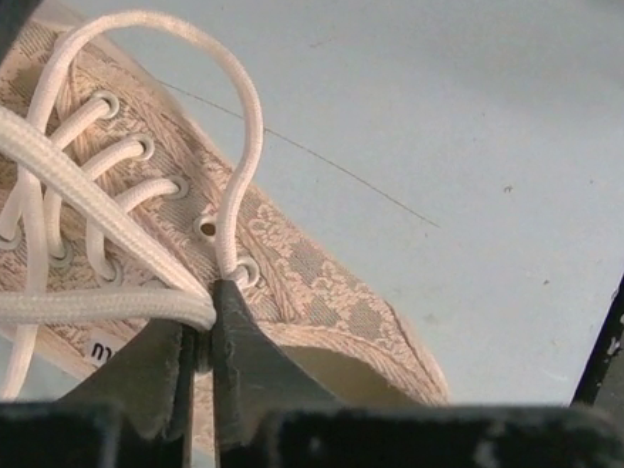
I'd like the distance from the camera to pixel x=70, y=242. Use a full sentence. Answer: The depth of pixel x=70, y=242 is 16.2 cm.
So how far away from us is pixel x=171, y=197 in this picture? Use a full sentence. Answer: The camera is separated from pixel x=171, y=197 by 16.7 cm.
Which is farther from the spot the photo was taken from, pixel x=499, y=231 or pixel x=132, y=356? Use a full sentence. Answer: Ranking pixel x=499, y=231 and pixel x=132, y=356 by depth, the farther comes out as pixel x=499, y=231.
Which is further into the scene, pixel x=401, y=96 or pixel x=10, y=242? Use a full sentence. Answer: Measured from the camera, the farther of pixel x=401, y=96 and pixel x=10, y=242 is pixel x=401, y=96.
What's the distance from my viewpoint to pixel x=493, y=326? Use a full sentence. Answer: The camera sees pixel x=493, y=326 at a depth of 27.8 cm.
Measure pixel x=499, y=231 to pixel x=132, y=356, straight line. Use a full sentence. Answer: The distance of pixel x=499, y=231 from pixel x=132, y=356 is about 21.5 cm.
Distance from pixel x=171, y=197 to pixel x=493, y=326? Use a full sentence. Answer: The direct distance between pixel x=493, y=326 and pixel x=171, y=197 works out to 16.8 cm.
